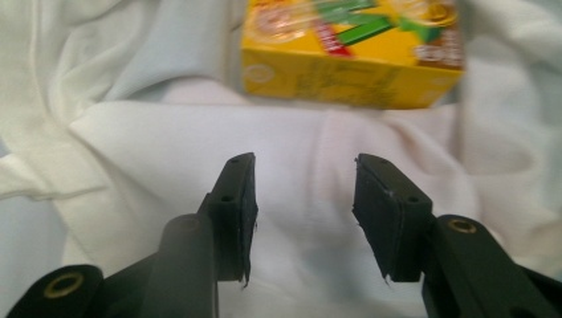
[request] The box at (351, 60) is how far from pixel (236, 183)?
[reply] 0.087 m
[request] Which object, pixel (236, 183) or pixel (66, 244), has more distance to the camera?
[reply] Pixel (66, 244)
[request] I want to know how far pixel (321, 224) is from the camera.
[reply] 0.115 m
[request] Looking at this photo, what's the depth of the box at (351, 60)?
[reply] 0.132 m
